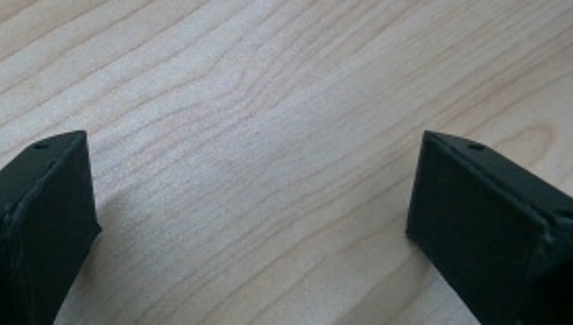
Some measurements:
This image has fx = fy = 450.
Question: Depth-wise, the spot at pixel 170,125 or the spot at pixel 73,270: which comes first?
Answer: The spot at pixel 73,270.

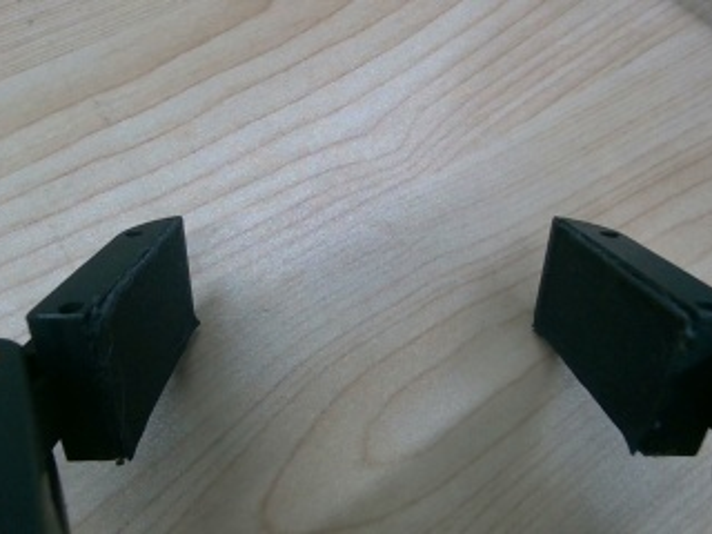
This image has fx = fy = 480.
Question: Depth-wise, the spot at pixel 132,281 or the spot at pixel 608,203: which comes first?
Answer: The spot at pixel 132,281.

